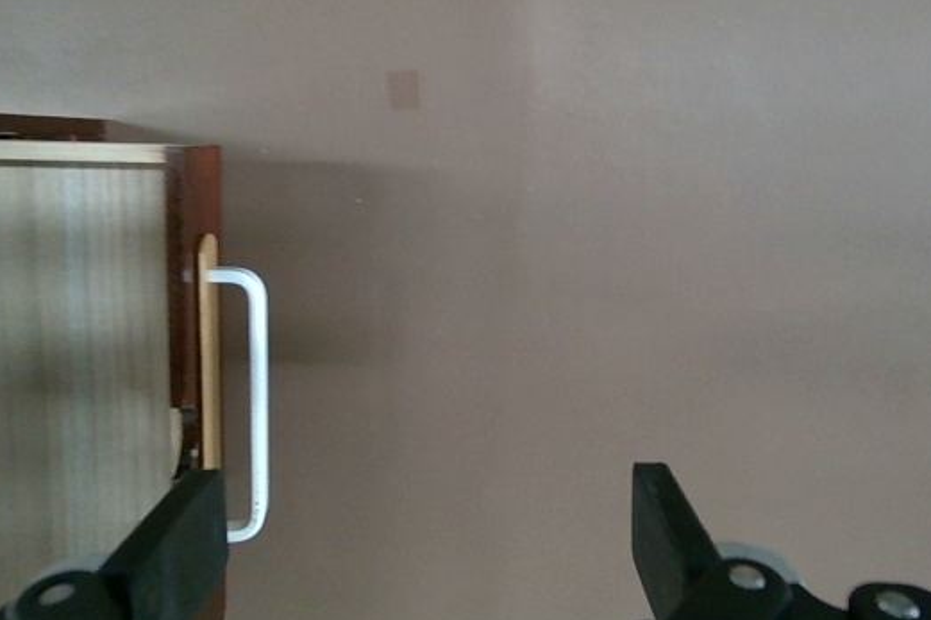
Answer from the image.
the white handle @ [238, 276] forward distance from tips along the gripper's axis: 23.8 cm
